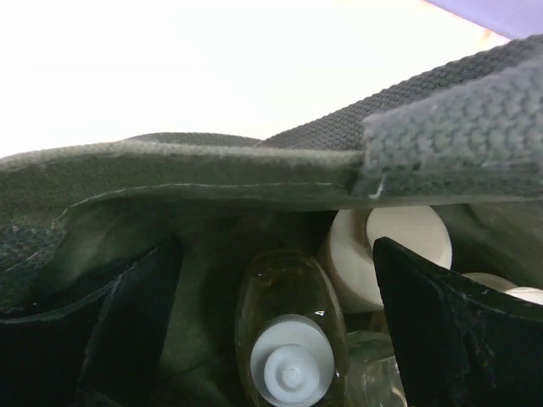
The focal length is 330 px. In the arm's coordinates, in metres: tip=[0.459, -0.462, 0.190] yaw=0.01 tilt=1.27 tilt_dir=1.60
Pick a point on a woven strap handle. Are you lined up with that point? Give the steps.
Woven strap handle: pixel (458, 127)
Going straight down, the gripper lands at: (277, 246)
Offset right in the picture ~ 0.043 m
Offset up in the picture ~ 0.002 m
Picture right, in the arm's axes = (cos(yaw), sin(yaw)) = (cos(0.01), sin(0.01)) = (1.000, 0.010)
Picture up, in the arm's axes = (-sin(yaw), cos(yaw)) = (-0.010, 1.000)
Move = offset right * picture right + offset up * picture up = 0.043 * (1.000, 0.010) + 0.002 * (-0.010, 1.000) = (0.043, 0.002) m
Target = tip + move = (0.459, -0.462) + (0.043, 0.002) = (0.502, -0.460) m
Distance to move = sqrt(0.043**2 + 0.002**2) = 0.043 m
Lined up (within 0.02 m)? 0.043 >= 0.02, so no
